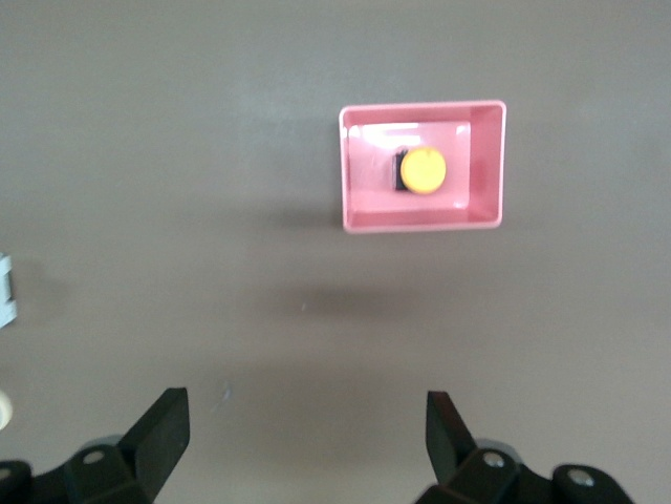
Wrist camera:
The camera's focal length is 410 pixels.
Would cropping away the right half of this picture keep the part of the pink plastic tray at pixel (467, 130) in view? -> no
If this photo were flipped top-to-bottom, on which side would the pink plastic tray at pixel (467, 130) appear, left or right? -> right
